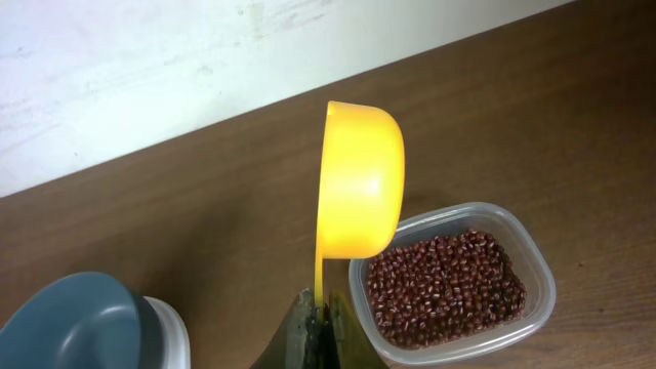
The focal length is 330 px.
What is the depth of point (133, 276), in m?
0.441
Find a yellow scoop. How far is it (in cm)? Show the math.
Position in the image: (363, 159)
Endpoints: (319, 203), (400, 210)
Size in the image = √((400 − 319)² + (210 − 203)²) = 81 px
True size ≈ 2.4 cm
Depth = focal length × true size ÷ size in the image = 330 × 2.4 ÷ 81 = 9.8 cm
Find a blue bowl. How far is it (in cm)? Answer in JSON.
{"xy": [85, 327], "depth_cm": 36.3}
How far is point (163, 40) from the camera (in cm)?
41.8
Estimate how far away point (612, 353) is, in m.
0.291
